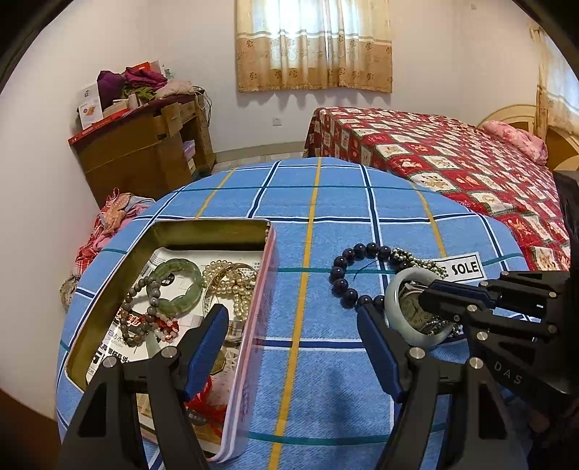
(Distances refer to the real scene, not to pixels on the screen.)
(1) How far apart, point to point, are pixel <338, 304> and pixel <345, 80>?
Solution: 217.0cm
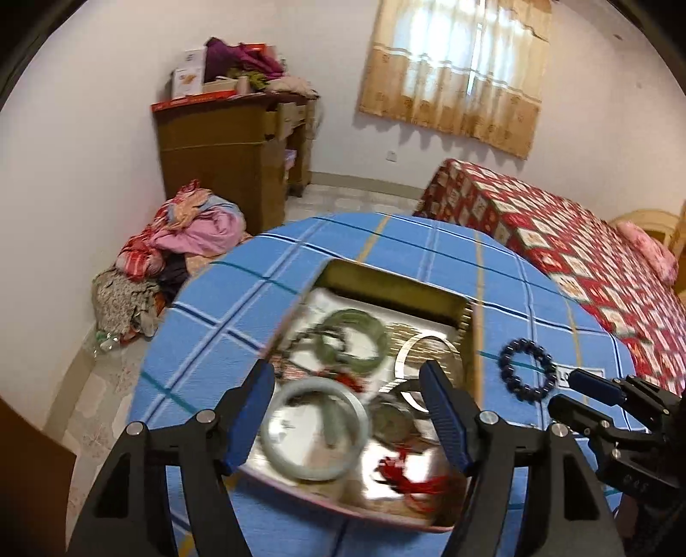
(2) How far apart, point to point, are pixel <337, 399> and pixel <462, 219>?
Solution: 97.3cm
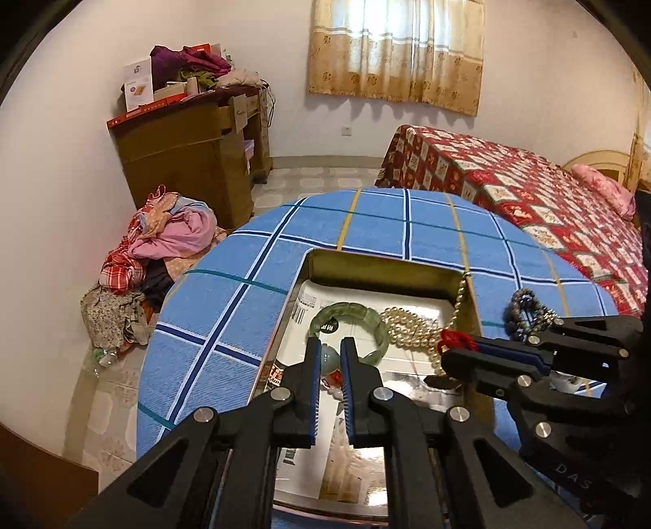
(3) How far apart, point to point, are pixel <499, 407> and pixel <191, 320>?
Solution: 28.2cm
